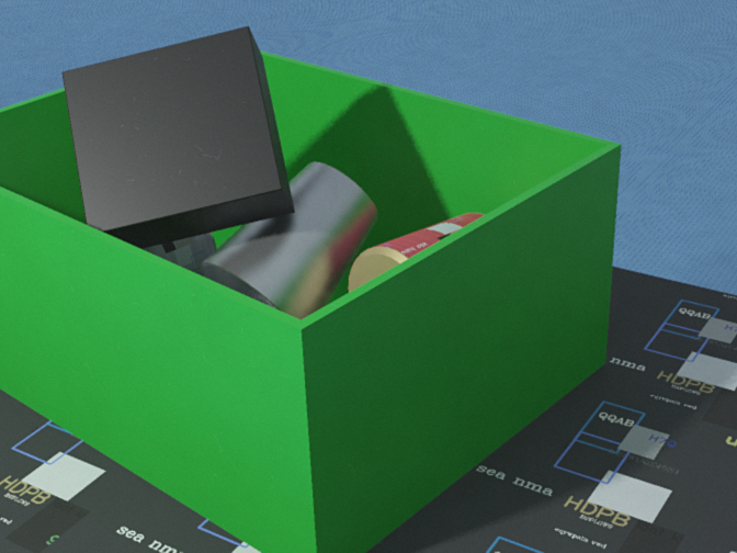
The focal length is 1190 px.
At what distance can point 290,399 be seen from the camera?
0.615 m

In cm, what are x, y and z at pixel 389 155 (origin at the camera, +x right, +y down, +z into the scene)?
(1.7, -9.4, 91.8)

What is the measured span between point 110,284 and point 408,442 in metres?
0.197

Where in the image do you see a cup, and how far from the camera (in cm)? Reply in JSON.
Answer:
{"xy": [297, 245], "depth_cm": 80.2}

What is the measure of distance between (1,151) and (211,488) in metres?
0.336

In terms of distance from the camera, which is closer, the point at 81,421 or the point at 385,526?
the point at 385,526

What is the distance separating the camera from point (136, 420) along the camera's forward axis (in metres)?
0.736

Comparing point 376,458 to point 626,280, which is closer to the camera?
point 376,458

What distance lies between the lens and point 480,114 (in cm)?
84.2

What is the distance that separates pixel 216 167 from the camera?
76.1cm

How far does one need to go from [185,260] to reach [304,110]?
0.188m

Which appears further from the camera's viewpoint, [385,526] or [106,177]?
[106,177]

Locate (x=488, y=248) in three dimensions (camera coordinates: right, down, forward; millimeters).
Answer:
(70, -16, 695)

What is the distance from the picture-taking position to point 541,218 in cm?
73.0

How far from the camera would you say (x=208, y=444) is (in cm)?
68.8

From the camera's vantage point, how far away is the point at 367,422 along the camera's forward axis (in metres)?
0.654

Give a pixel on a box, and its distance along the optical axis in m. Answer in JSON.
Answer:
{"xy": [178, 140], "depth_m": 0.768}

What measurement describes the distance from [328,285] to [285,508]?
0.202m

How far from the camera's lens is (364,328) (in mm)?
626
